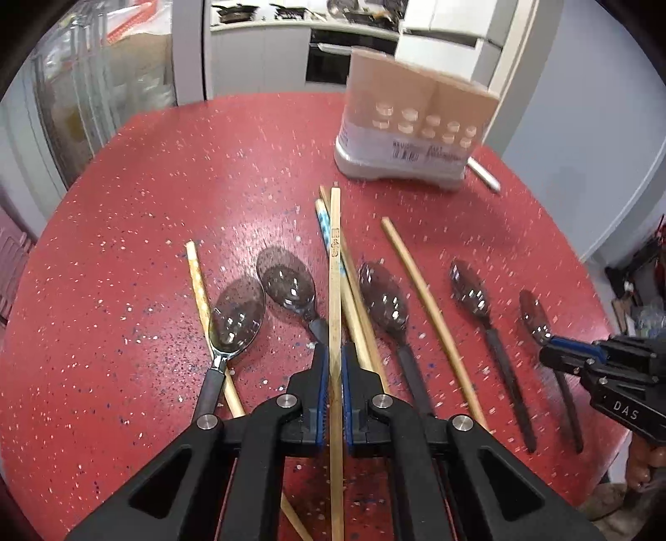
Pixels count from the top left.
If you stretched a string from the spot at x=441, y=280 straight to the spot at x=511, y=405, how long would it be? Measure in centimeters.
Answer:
12.2
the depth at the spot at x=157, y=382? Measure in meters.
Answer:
0.128
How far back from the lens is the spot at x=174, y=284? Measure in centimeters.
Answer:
16.7
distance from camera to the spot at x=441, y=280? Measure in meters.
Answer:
0.204
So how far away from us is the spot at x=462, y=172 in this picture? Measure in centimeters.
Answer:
26.7
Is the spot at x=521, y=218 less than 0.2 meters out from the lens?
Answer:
No
